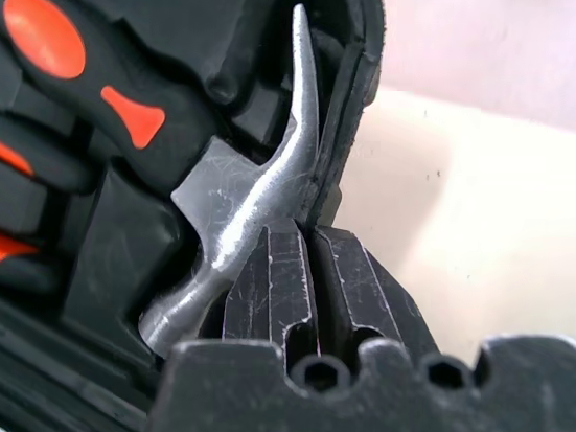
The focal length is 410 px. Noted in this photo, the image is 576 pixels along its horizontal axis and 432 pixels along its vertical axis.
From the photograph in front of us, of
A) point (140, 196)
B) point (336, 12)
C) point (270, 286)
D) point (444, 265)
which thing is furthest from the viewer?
point (444, 265)

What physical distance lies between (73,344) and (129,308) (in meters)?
0.017

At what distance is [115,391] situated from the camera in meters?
0.091

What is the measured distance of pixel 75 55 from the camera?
12.3 cm

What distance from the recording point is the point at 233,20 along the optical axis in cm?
10.4

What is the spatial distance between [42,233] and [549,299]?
19.4 centimetres

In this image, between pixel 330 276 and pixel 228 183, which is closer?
pixel 330 276

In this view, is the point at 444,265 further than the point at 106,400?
Yes

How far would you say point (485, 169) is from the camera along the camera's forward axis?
198mm

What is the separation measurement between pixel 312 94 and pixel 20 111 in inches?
4.27

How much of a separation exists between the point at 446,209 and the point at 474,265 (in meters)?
0.028

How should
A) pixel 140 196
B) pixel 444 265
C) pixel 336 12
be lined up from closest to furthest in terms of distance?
pixel 336 12 < pixel 140 196 < pixel 444 265

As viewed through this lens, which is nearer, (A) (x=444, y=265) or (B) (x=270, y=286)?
(B) (x=270, y=286)

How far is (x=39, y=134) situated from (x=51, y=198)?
2.2cm

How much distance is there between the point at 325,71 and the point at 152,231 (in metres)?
0.060

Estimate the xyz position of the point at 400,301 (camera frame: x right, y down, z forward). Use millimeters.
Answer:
(17, 13, 62)

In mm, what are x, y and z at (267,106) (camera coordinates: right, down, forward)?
(-5, -26, 97)

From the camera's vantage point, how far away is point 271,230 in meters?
0.085

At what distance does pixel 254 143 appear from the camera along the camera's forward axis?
0.099 m

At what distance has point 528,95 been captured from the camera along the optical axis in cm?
22.2

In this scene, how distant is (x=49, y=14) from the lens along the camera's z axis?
0.123m

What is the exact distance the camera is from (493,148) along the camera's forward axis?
8.05 inches

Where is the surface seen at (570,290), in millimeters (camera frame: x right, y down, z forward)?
(113, 30, 167)
